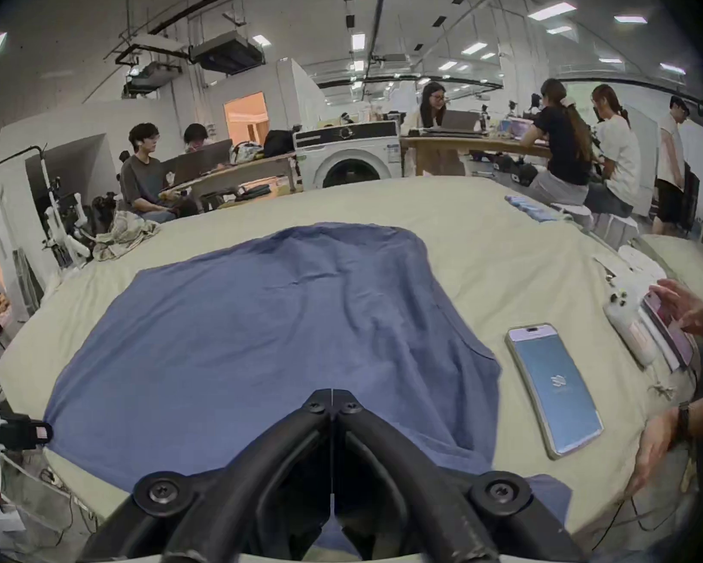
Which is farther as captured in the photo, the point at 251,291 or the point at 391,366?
the point at 251,291

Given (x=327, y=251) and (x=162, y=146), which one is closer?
(x=327, y=251)

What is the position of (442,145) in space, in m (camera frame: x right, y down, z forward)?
(0.524, -0.756, 1.181)

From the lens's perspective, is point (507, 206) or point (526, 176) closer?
point (507, 206)

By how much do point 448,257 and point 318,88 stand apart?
808.4 cm

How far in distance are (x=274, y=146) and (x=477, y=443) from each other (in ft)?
5.151

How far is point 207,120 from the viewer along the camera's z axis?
4.473 metres

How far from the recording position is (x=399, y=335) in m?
0.251

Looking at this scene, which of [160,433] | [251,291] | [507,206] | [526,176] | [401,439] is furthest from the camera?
[526,176]

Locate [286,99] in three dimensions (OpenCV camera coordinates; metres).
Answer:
(-1.468, -4.389, 4.674)

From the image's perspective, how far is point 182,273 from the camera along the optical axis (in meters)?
0.445

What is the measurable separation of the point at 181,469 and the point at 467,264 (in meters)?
0.445

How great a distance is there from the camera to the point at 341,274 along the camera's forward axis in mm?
363

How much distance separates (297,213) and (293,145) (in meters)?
0.776

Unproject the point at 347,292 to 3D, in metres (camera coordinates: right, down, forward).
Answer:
(-0.005, 0.014, 0.329)

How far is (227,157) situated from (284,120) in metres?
4.612

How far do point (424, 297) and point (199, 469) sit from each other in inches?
11.71

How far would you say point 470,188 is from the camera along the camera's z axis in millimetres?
790

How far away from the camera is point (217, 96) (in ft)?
14.170

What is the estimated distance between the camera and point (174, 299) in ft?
1.187

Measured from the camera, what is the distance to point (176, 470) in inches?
5.21

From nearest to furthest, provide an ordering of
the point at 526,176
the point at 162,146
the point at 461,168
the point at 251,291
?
the point at 251,291 < the point at 461,168 < the point at 526,176 < the point at 162,146

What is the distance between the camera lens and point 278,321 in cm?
29.8
